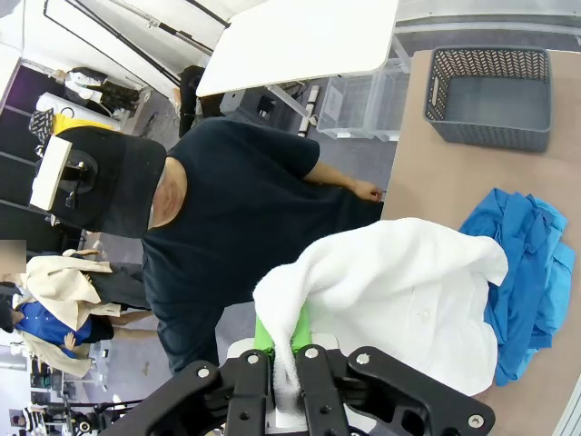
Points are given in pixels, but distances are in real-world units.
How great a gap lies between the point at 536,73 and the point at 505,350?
25.51 inches

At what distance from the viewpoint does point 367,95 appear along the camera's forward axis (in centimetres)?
198.5

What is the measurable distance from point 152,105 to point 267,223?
15.544 ft

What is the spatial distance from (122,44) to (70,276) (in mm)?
2609

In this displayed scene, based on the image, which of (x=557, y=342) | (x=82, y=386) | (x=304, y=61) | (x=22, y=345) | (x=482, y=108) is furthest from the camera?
(x=82, y=386)

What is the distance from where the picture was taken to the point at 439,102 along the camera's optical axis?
74.4 centimetres

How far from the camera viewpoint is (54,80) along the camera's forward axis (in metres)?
4.623

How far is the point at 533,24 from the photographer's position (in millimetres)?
1304

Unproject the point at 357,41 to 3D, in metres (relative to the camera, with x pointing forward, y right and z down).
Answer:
(1.047, 0.236, -0.645)

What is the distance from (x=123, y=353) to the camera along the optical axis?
11.465 feet

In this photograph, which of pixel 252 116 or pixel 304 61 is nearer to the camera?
pixel 304 61

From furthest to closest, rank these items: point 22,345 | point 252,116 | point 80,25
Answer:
point 22,345 > point 80,25 > point 252,116

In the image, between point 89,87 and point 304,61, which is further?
point 89,87

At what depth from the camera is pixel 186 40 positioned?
215.4cm

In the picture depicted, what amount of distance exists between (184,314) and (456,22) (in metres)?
2.212

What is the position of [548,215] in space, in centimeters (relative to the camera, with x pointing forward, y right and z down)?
(54.1, 53.9, -1.0)

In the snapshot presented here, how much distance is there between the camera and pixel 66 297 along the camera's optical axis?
168.5cm

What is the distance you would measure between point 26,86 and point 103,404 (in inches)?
244.09

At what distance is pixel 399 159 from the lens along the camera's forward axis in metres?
0.839

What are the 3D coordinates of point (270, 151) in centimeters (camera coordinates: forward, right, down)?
(73.9, -4.7, -15.9)

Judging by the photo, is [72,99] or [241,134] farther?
[72,99]

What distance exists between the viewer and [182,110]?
9.490 ft

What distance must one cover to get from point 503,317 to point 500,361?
0.313 feet
